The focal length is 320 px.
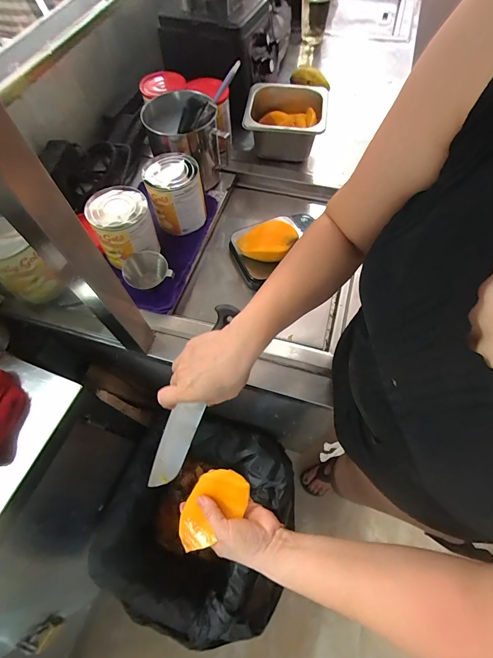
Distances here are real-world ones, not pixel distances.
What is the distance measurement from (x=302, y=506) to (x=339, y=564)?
0.95m

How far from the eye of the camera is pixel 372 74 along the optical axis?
4.334 feet

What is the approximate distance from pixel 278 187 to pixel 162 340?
448 millimetres

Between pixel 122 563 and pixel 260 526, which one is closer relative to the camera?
pixel 260 526

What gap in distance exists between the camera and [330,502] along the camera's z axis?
45.71 inches

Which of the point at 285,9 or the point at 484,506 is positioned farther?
the point at 285,9

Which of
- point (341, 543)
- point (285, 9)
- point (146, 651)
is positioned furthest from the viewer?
point (146, 651)

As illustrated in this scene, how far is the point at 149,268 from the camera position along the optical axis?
0.57m

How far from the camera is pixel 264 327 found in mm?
321

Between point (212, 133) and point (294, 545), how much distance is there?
667 millimetres

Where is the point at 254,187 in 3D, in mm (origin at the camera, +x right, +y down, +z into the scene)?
(19, -325, 730)

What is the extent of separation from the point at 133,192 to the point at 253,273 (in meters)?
0.25

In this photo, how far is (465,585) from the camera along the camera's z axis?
256mm

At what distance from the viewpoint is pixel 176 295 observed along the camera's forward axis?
57.1 centimetres

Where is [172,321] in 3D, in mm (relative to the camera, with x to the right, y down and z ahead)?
(-127, -12, 547)

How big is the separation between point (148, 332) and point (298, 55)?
38.57 inches

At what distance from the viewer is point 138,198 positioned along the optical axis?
0.54 m

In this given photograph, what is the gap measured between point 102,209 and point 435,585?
2.029 ft

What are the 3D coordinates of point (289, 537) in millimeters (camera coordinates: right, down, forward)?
(49, 235, 360)

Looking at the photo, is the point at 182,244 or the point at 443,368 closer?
the point at 443,368

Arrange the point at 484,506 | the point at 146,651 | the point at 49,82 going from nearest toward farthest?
the point at 484,506
the point at 49,82
the point at 146,651

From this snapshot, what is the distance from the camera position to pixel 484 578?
24.9 cm

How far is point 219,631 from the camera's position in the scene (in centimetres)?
62.4
